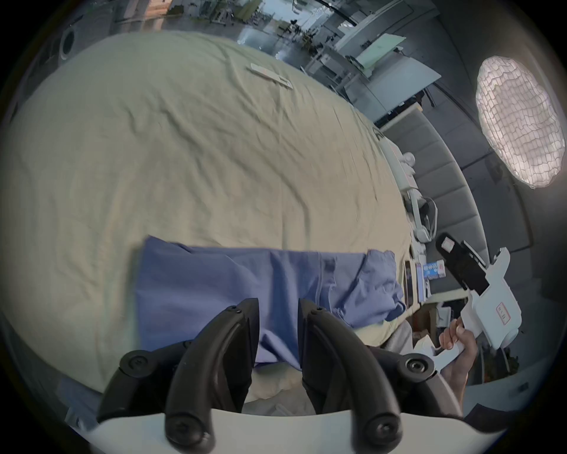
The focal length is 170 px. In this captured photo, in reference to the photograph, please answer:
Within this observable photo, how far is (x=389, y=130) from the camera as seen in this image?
0.915 m

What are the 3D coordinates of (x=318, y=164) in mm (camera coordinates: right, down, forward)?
(75, -135, 338)

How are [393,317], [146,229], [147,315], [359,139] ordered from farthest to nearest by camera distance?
[359,139] > [393,317] > [146,229] > [147,315]

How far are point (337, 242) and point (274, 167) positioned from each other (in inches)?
6.72

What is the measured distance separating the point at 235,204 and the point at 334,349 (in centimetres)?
18.9

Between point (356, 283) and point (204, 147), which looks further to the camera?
point (356, 283)

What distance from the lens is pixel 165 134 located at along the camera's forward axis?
176 millimetres

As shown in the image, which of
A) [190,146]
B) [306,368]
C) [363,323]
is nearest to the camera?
[306,368]

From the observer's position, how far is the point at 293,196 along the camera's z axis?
10.46 inches

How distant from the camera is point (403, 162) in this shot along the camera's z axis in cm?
65.4

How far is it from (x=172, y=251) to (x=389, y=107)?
10.509 feet

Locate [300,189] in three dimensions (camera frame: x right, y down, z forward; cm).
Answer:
(2.9, -6.6, 28.1)

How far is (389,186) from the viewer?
0.573 meters

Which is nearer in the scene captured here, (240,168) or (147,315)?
(147,315)

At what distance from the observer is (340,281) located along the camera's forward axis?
0.753 ft

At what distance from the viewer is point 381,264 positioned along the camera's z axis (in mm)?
266

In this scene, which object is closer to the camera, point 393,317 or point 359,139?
point 393,317

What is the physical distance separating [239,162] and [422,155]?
1053 mm

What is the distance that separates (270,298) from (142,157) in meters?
0.236

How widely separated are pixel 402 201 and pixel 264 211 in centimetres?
68.9

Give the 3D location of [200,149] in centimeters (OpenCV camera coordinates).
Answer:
(-11.6, -11.0, 20.1)

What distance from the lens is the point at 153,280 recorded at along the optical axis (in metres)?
0.115

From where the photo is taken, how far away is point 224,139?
22.8cm
